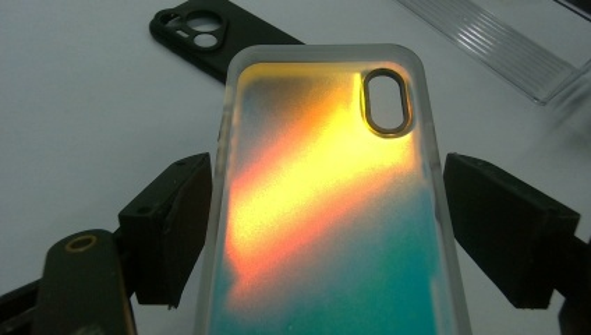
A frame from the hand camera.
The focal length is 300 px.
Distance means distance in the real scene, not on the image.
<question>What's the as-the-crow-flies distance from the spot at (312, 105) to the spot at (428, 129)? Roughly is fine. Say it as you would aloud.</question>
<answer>thirty-seven millimetres</answer>
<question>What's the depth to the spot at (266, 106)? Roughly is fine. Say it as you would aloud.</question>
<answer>ninety-seven millimetres</answer>
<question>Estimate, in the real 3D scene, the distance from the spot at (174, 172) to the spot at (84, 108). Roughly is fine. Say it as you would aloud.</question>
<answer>one hundred sixty-six millimetres</answer>
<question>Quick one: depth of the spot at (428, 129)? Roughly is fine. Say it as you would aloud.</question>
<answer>ninety-four millimetres</answer>
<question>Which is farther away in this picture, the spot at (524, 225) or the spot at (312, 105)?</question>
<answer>the spot at (312, 105)</answer>
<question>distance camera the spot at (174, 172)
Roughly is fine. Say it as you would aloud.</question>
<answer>eighty-four millimetres</answer>
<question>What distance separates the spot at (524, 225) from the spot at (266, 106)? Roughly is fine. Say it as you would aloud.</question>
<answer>seventy-six millimetres</answer>
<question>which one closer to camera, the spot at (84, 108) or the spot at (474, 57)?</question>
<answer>the spot at (84, 108)</answer>
